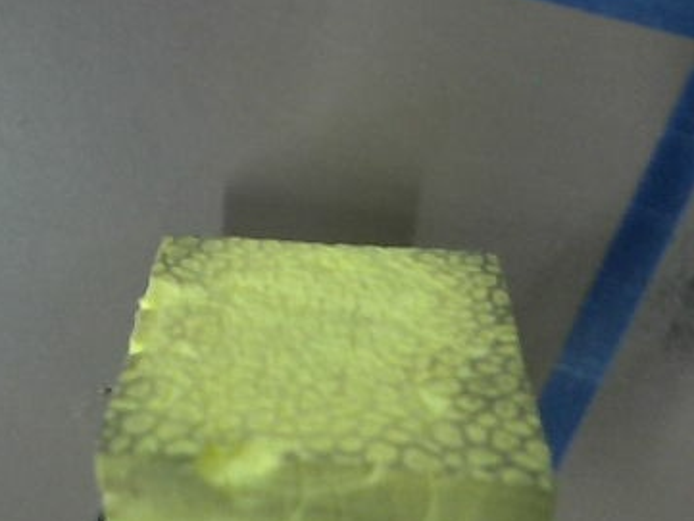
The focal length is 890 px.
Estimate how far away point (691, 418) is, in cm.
17.9
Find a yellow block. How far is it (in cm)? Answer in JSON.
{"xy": [325, 462], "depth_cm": 10.9}
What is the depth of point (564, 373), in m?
0.179
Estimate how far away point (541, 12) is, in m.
0.154
